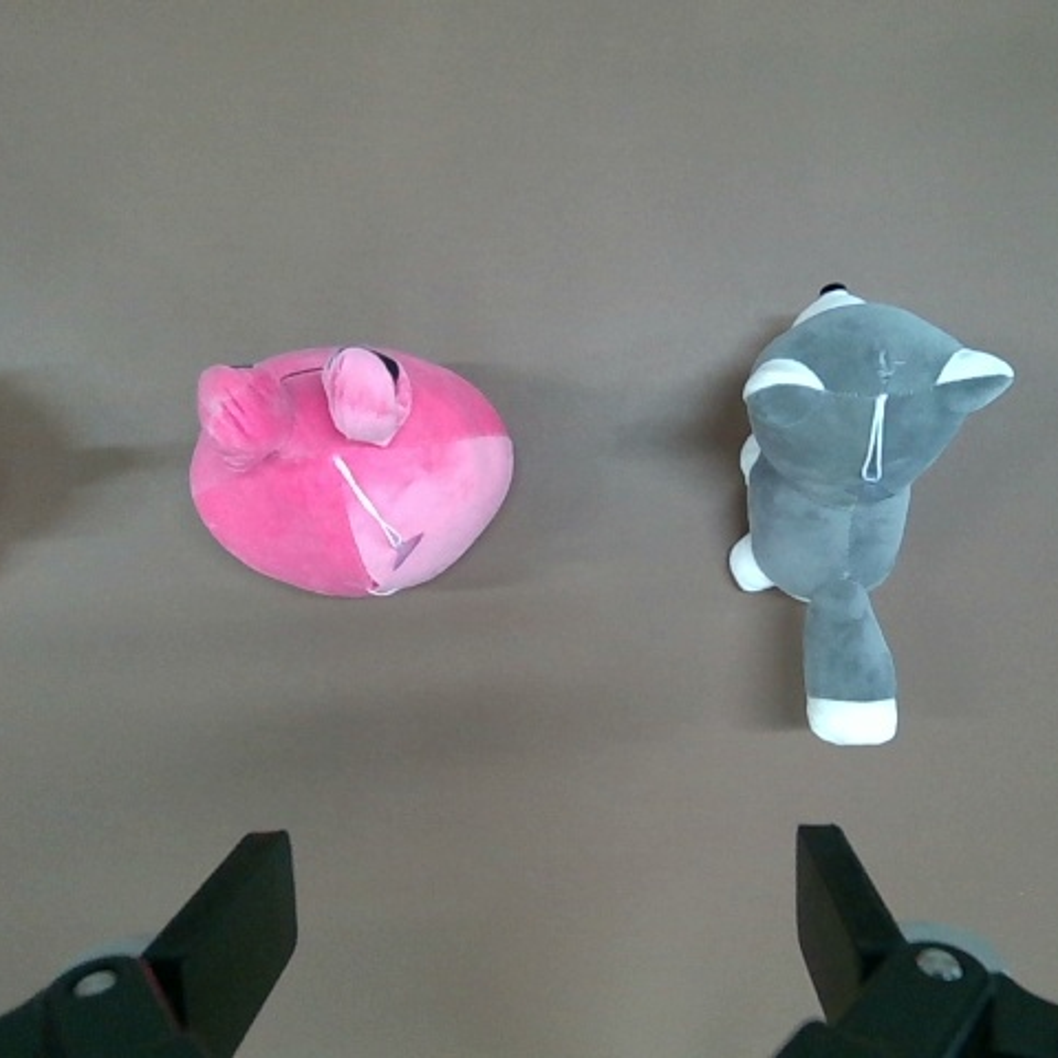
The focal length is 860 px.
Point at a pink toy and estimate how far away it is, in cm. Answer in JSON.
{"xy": [349, 468], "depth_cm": 45.0}
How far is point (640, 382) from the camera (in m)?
0.60
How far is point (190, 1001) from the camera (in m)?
0.11
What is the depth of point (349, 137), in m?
0.58
